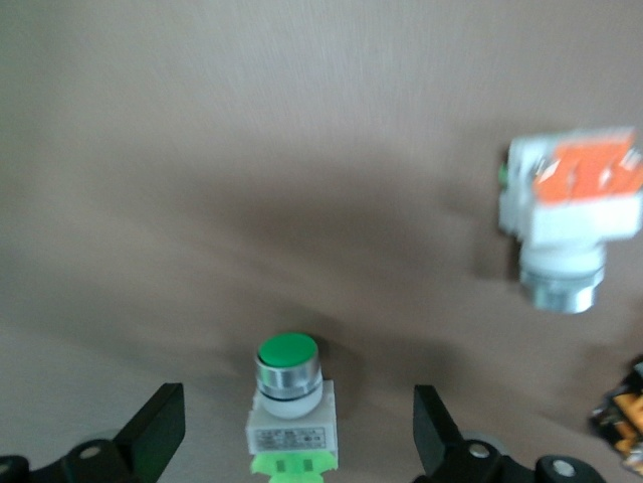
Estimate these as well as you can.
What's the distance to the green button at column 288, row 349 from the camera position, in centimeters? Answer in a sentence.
From the viewpoint of this photo, the green button at column 288, row 349 is 16.6 cm away.
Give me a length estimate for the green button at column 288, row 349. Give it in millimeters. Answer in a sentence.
In real life, the green button at column 288, row 349 is about 24 mm long.
